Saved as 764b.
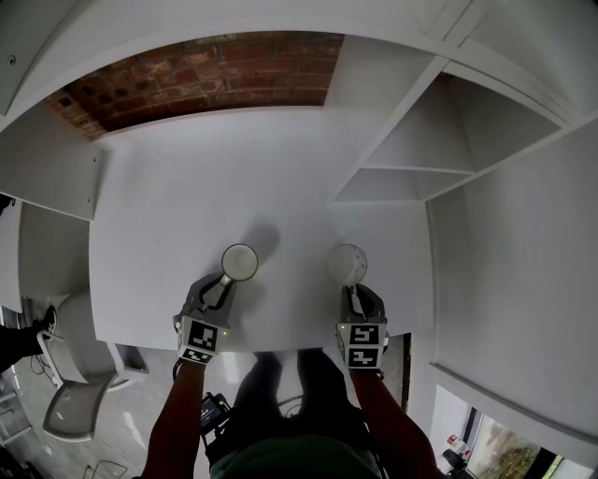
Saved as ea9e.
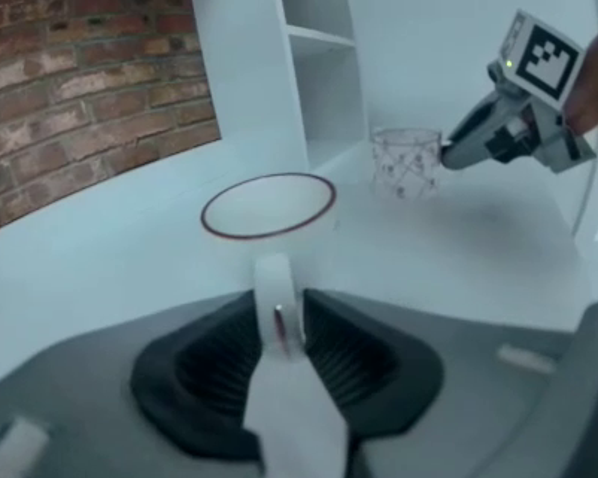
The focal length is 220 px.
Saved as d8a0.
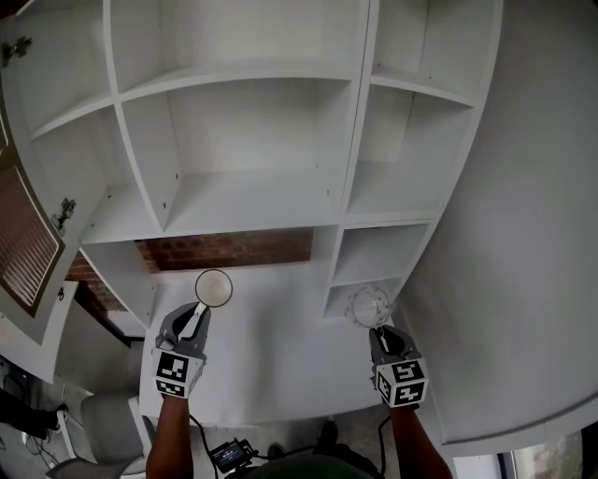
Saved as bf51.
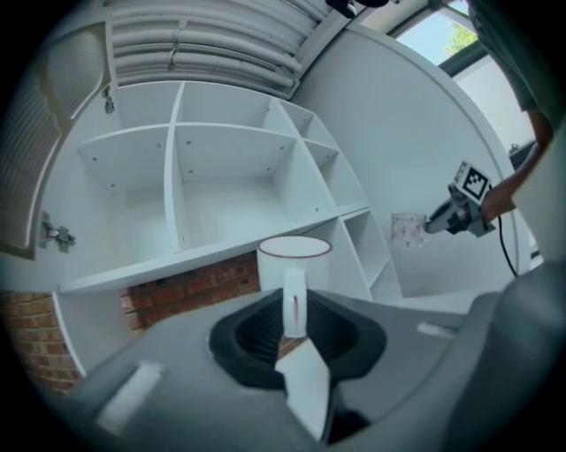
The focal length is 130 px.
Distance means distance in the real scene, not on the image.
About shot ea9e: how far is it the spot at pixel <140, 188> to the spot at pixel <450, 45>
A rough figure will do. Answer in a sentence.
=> It comes to 92cm.
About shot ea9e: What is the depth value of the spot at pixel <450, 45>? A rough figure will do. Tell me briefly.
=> Around 46cm.
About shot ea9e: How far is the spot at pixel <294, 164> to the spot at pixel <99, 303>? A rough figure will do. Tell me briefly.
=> Around 34cm, point to point.
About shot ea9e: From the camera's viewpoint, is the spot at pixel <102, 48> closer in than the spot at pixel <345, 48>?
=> yes
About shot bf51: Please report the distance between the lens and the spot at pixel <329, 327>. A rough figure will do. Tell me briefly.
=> 7cm from the camera.
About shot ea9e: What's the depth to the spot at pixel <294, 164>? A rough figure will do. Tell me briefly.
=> About 37cm.
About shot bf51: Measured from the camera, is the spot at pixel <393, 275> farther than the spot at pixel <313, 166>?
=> yes
